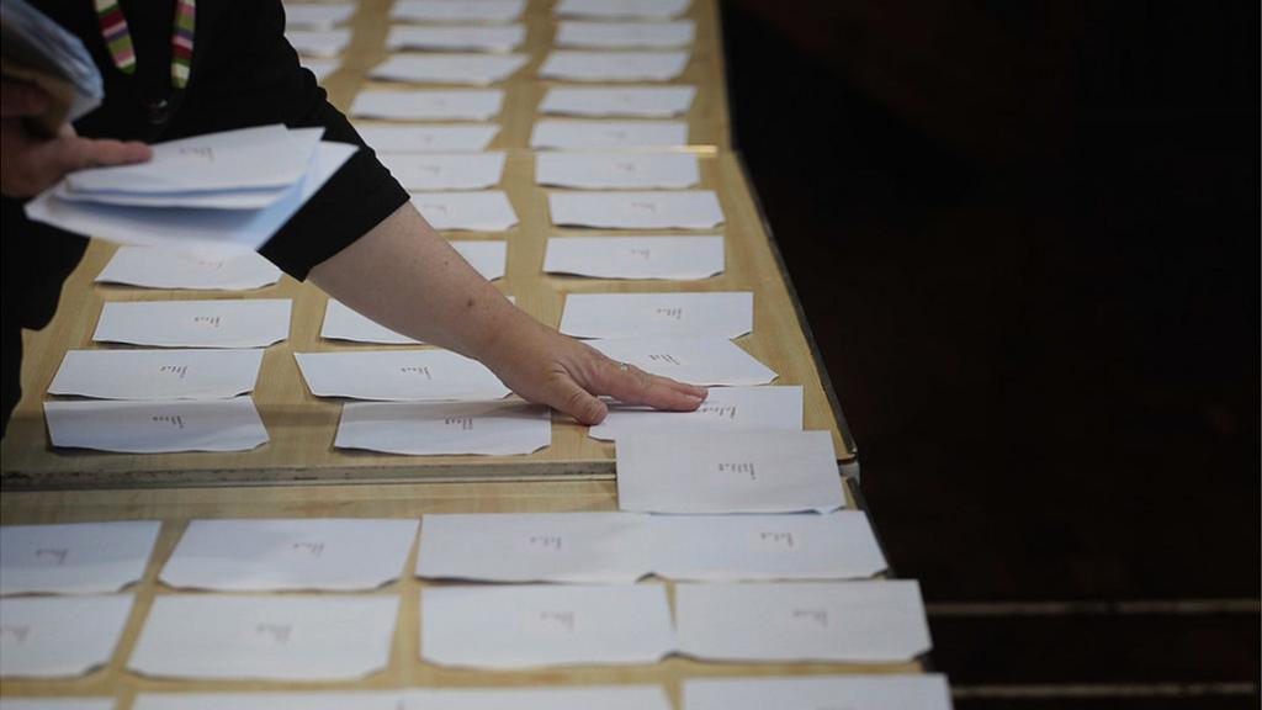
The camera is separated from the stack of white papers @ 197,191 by 1.77m.
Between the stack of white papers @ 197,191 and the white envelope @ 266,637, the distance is 0.34m.
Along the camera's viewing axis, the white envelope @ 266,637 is 1.83m out.
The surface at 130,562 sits 1.94m from the camera.
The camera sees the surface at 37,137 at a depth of 1.79m.
